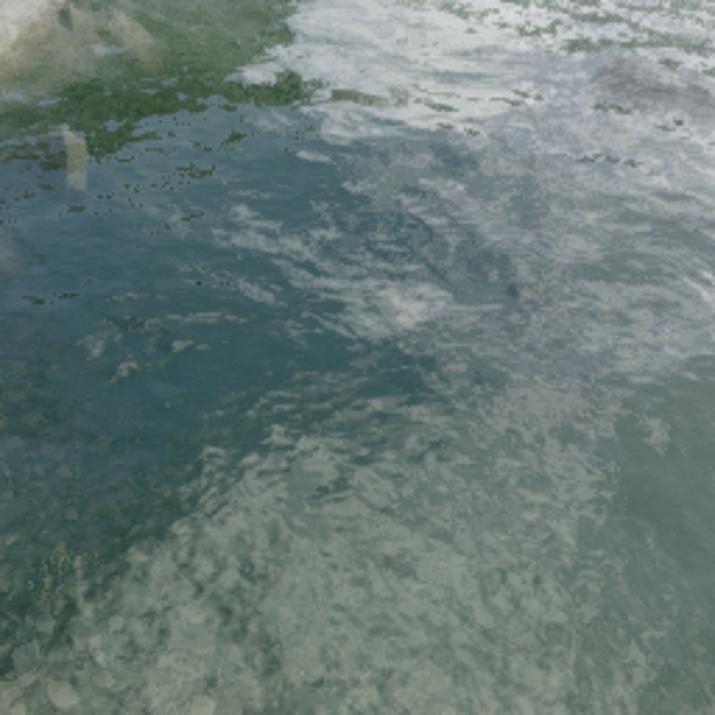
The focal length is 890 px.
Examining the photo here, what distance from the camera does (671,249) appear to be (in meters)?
11.2

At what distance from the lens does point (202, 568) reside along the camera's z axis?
699 centimetres

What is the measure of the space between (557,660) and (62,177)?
702cm

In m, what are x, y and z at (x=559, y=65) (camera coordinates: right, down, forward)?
(3.85, -5.53, 16.03)

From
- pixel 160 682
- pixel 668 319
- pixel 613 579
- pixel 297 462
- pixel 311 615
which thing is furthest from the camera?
pixel 668 319

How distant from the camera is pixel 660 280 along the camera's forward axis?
10.7 metres

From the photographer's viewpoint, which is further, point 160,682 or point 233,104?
point 233,104

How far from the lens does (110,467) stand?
7.56 meters

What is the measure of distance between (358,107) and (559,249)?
13.8ft

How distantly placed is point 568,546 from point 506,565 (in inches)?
22.5

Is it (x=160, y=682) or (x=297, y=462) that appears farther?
(x=297, y=462)

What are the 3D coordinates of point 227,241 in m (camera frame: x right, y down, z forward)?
(-1.46, -1.37, 10.15)

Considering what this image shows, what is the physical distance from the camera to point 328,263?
10.1 metres

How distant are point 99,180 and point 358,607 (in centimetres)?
608

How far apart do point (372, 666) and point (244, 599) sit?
1.01 metres

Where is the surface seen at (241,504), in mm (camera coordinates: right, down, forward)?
(-891, 1070, 7479)

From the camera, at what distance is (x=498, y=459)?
322 inches

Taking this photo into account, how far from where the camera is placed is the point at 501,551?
742 cm

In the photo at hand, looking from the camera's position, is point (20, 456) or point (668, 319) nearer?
point (20, 456)

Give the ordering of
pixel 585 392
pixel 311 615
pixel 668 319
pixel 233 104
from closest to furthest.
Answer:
pixel 311 615
pixel 585 392
pixel 668 319
pixel 233 104

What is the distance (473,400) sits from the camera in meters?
8.73

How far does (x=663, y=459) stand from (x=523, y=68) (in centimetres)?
959

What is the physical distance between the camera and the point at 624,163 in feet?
42.3
